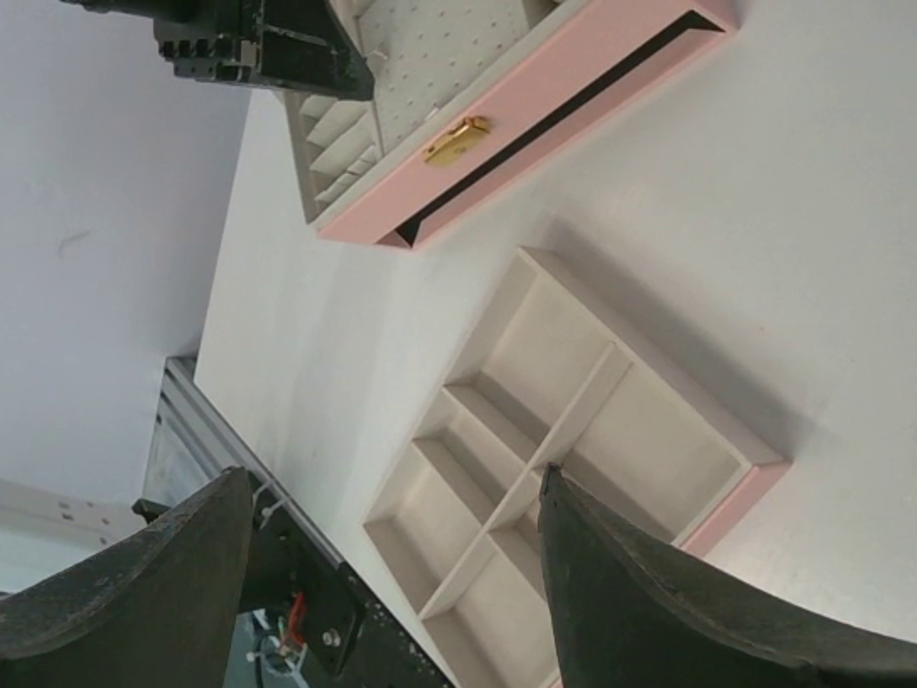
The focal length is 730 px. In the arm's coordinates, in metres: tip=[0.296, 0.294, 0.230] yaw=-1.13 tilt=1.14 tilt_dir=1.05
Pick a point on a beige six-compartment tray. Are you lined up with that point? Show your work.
Beige six-compartment tray: at (565, 395)
Where the gripper would land if it went straight down: (829, 431)
Gap right in the image ≈ -0.129 m
Gap up in the image ≈ 0.011 m
Image right, in the arm's axes = (cos(yaw), sin(yaw)) = (cos(-1.13), sin(-1.13)) = (0.427, -0.904)
Image up, in the arm's axes = (-sin(yaw), cos(yaw)) = (0.904, 0.427)
Move = gap right × image right + gap up × image up = -0.129 × (0.427, -0.904) + 0.011 × (0.904, 0.427) = (-0.045, 0.121) m
New position = tip + move = (0.296, 0.294) + (-0.045, 0.121) = (0.251, 0.415) m
Distance to move = √((-0.045)² + 0.121²) = 0.129 m
Lined up (within 0.02 m)? 0.129 ≥ 0.02, so no
